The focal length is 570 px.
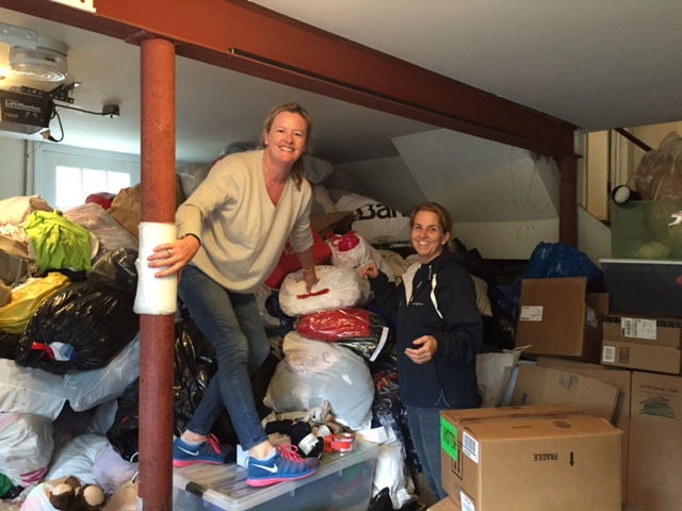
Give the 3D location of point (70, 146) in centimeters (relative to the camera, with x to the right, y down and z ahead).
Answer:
(-202, -82, 425)

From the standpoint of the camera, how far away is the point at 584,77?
2.59 meters

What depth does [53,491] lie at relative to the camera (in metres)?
2.07

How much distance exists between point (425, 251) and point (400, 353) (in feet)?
1.22

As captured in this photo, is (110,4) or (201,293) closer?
(110,4)

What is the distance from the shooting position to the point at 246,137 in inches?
153

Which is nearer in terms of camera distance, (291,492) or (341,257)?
(291,492)

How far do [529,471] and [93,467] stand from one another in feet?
6.13

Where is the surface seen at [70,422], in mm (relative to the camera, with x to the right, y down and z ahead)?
(-1304, 805, 2748)

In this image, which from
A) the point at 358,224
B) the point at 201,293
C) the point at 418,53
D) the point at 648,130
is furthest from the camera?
the point at 648,130

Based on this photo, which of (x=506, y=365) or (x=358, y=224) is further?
(x=358, y=224)

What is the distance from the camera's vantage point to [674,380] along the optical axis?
2447 millimetres

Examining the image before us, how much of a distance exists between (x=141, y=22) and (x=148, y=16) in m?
0.03

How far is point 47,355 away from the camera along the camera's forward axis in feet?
7.55

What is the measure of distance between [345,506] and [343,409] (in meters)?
0.38

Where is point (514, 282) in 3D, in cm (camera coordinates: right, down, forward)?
(106, 17, 348)

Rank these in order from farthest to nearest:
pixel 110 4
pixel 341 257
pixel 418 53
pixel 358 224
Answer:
1. pixel 358 224
2. pixel 341 257
3. pixel 418 53
4. pixel 110 4

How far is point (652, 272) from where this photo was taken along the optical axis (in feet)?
9.71

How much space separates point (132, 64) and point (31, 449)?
1.68 meters

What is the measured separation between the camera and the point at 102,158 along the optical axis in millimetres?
4469

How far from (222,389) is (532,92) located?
206cm

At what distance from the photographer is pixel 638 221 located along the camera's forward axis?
2.99 meters

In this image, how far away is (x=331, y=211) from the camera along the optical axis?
3.95m
